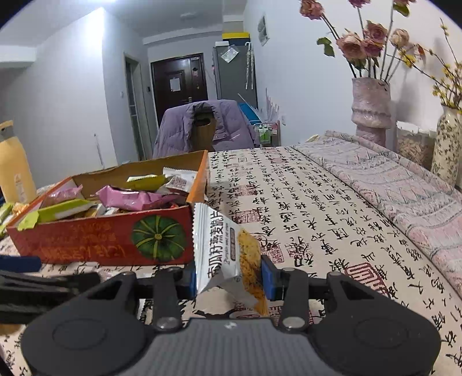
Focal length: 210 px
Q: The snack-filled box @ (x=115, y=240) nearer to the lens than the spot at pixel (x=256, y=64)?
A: Yes.
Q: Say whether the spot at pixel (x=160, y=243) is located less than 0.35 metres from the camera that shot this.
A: Yes.
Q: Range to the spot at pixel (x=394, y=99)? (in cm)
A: 47.5
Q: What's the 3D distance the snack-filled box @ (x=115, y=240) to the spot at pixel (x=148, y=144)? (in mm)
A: 4106
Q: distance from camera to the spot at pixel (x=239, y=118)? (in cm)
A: 114.3
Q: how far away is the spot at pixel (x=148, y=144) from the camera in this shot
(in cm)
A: 381.2
